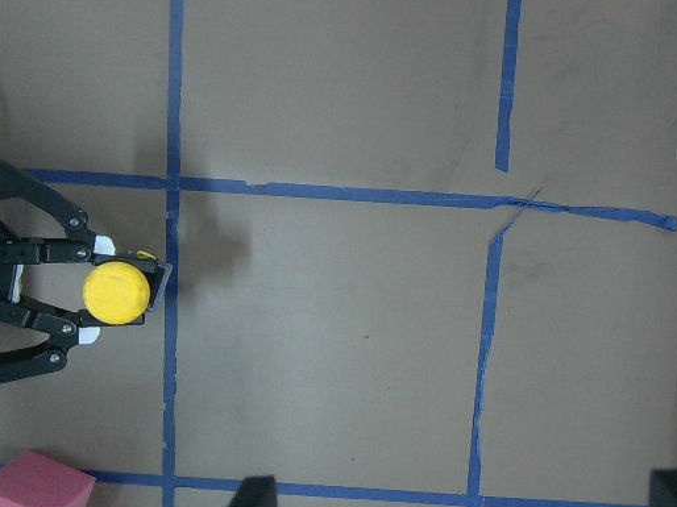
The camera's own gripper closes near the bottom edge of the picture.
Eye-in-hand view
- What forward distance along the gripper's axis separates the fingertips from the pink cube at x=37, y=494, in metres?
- Around 0.268 metres to go.
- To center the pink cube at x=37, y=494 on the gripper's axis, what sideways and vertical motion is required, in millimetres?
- The in-plane displacement from the gripper axis to the pink cube at x=37, y=494 amounts to 289 millimetres to the left and 137 millimetres down.
